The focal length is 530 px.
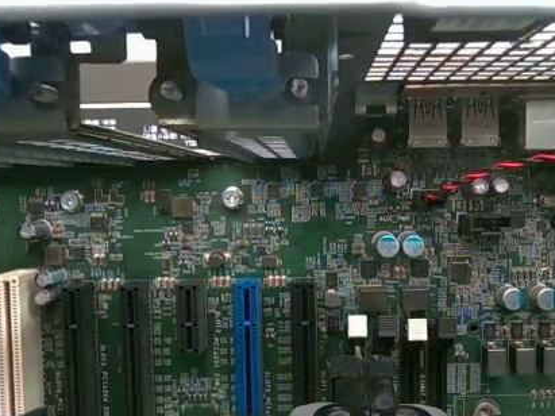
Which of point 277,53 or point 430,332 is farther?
point 430,332

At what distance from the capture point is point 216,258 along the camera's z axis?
0.196 metres

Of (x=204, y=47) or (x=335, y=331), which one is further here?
(x=335, y=331)

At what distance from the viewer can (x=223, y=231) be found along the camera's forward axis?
19.9cm

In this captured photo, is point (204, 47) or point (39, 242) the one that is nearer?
point (204, 47)

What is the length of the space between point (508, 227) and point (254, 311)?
9.8 cm

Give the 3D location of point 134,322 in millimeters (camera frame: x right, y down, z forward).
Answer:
(-51, 41, 194)

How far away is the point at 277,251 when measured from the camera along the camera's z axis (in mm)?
198

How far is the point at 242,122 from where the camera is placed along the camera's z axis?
0.288 ft

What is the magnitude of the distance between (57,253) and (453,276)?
0.479ft

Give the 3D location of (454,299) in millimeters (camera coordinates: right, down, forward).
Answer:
(66, 34, 194)

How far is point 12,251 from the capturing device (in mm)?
205

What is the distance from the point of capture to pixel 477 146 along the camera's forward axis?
177 millimetres

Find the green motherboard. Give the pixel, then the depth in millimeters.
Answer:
(303,228), 197 millimeters

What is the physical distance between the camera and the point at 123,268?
203 mm

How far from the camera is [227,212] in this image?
7.84 inches

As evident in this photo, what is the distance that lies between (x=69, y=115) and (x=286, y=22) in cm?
3.9

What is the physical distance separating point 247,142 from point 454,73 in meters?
0.067
